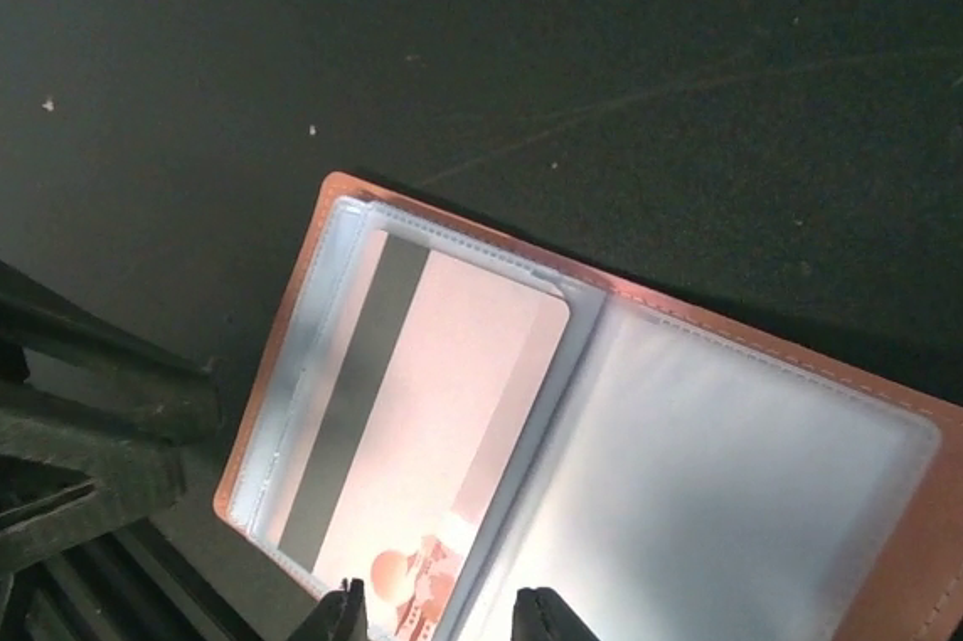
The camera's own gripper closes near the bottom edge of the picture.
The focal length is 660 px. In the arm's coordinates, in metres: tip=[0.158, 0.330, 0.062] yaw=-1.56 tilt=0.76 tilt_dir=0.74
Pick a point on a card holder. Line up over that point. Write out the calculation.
Card holder: at (743, 503)
Where the gripper would land: (556, 576)
Error right in the image ≈ 0.035 m
Error up in the image ≈ 0.016 m
Image right, in the arm's axes = (cos(yaw), sin(yaw)) = (cos(-1.56), sin(-1.56)) = (0.011, -1.000)
Image up, in the arm's axes = (-sin(yaw), cos(yaw)) = (1.000, 0.011)
Move = error right × image right + error up × image up = 0.035 × (0.011, -1.000) + 0.016 × (1.000, 0.011) = (0.016, -0.035) m
New position = tip + move = (0.158, 0.330) + (0.016, -0.035) = (0.174, 0.295) m
Length of the move = √(0.016² + (-0.035)²) = 0.038 m
Lined up to begin with (within 0.02 m)? 0.038 ≥ 0.02, so no
